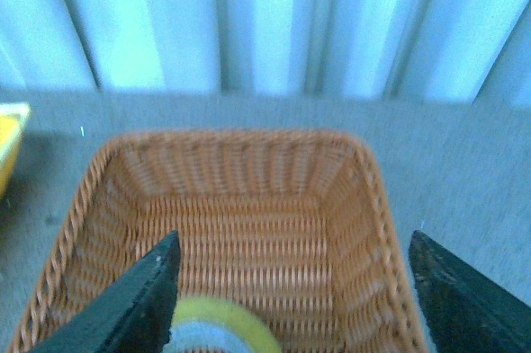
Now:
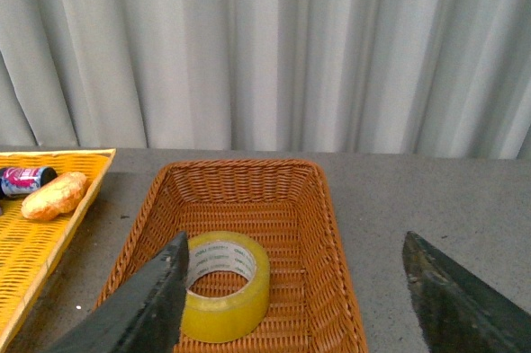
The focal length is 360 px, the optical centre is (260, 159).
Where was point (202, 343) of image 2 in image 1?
out of view
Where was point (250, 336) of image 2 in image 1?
out of view
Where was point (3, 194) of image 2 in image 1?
out of view
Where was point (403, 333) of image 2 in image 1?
out of view
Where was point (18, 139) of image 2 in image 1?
out of view
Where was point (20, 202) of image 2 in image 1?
out of view
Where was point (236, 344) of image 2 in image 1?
out of view
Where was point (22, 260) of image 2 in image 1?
out of view
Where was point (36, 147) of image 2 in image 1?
out of view
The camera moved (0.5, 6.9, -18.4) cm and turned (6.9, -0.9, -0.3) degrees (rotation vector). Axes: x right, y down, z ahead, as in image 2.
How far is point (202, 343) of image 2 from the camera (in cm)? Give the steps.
Match in image 1: out of view, so can't triangulate
Estimated depth ≈ 35.6 cm
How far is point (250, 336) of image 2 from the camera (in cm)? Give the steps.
Match in image 1: out of view, so can't triangulate
Estimated depth ≈ 36.2 cm
